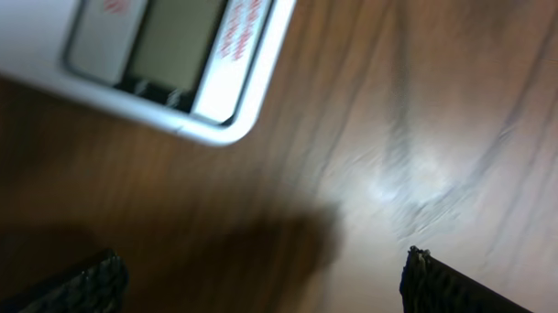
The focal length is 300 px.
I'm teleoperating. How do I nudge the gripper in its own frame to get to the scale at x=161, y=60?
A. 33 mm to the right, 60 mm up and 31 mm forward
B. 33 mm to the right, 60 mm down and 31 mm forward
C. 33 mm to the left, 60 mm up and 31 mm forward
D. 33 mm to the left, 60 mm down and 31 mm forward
C. 33 mm to the left, 60 mm up and 31 mm forward
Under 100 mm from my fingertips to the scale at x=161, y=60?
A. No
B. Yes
B. Yes
